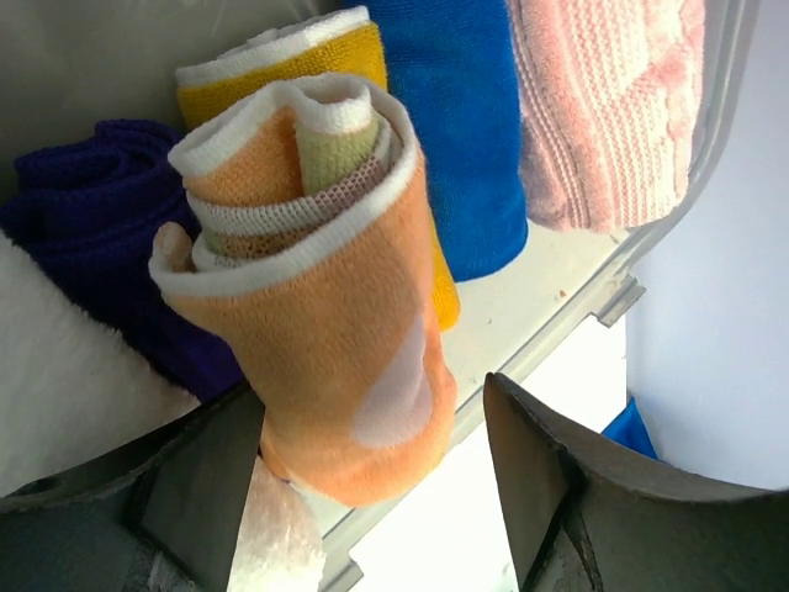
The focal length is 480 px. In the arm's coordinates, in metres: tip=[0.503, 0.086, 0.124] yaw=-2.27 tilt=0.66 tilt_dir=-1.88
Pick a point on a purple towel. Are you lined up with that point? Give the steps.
Purple towel: pixel (91, 206)
Where the gripper would land, going straight down: (376, 379)
Error right in the picture ~ -0.054 m
Error up in the picture ~ 0.054 m
Picture right, in the arm's axes = (cos(yaw), sin(yaw)) = (cos(-2.27), sin(-2.27)) = (-0.644, -0.765)
Picture up, in the arm's axes = (-sin(yaw), cos(yaw)) = (0.765, -0.644)
Move = error right * picture right + error up * picture up = -0.054 * (-0.644, -0.765) + 0.054 * (0.765, -0.644) = (0.076, 0.007) m
Goal = tip + move = (0.503, 0.086) + (0.076, 0.007) = (0.579, 0.093) m
Length of the move = sqrt(0.076**2 + 0.007**2) = 0.076 m
Lined up (within 0.02 m)? 0.076 >= 0.02, so no
